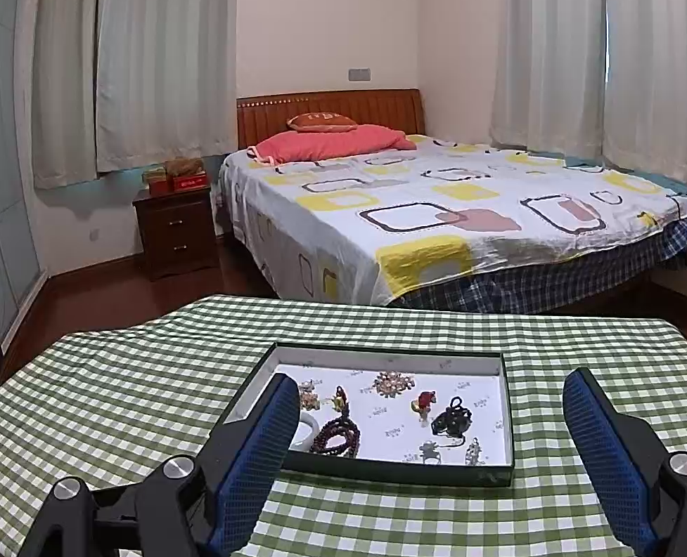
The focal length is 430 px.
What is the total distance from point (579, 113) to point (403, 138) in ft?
3.619

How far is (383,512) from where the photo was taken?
37.4 centimetres

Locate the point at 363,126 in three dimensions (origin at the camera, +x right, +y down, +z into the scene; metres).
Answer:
(0.102, -0.923, 2.528)

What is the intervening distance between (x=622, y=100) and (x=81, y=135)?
2.846 m

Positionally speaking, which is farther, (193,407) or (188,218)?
(188,218)

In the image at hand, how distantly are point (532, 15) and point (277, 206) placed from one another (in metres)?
1.587

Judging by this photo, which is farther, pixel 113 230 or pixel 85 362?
pixel 113 230

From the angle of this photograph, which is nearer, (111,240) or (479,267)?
(479,267)

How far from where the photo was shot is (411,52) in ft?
9.528

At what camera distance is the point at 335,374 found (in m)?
0.597

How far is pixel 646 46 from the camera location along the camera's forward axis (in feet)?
4.132

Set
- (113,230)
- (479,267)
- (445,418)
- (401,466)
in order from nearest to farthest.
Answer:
(401,466), (445,418), (479,267), (113,230)

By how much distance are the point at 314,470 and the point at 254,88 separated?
2.660 metres

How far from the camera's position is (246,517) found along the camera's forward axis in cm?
8.5

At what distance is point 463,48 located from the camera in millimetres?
2469

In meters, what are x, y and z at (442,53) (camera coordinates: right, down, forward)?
(0.633, -1.575, 2.668)

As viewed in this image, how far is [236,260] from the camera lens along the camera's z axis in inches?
99.60

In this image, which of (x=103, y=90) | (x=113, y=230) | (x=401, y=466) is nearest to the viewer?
(x=401, y=466)

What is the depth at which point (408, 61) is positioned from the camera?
2924mm

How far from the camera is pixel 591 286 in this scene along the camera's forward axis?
3.640ft

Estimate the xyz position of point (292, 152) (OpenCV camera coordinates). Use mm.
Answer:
(-295, -674, 2274)

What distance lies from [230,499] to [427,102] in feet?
10.600

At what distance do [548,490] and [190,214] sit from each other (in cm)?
230.9
